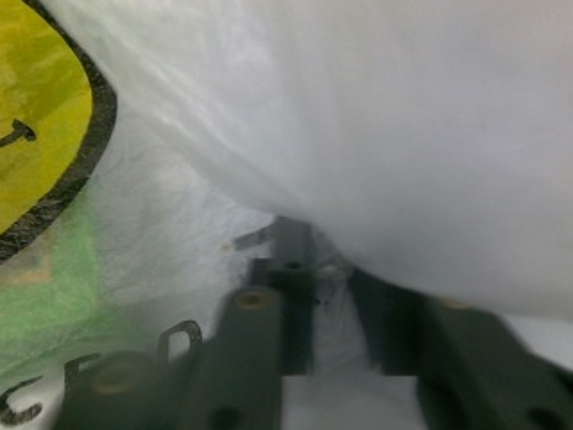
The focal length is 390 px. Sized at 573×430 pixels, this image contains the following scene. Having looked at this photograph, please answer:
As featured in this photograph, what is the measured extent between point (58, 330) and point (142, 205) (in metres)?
0.051

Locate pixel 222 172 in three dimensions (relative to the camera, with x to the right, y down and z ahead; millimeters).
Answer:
(-25, -17, 155)

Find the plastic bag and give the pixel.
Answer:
[418,135]

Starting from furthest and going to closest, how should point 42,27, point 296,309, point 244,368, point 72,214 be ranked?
point 42,27
point 72,214
point 296,309
point 244,368

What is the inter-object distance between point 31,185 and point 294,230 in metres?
0.095

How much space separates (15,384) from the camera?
95 mm

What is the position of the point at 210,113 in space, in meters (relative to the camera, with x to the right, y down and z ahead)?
(-0.032, -0.042, 0.163)

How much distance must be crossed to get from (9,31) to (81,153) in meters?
0.076

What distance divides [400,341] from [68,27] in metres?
0.186

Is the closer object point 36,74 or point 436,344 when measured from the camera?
point 436,344

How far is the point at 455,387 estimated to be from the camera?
0.061m

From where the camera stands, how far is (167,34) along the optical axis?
17.1cm

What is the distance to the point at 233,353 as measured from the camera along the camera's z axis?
0.209 feet

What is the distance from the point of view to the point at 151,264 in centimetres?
13.0

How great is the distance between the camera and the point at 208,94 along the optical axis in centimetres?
16.6

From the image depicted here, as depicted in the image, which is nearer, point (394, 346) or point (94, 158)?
point (394, 346)

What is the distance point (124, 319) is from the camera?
11.3 cm

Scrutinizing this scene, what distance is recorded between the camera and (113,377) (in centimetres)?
6.1
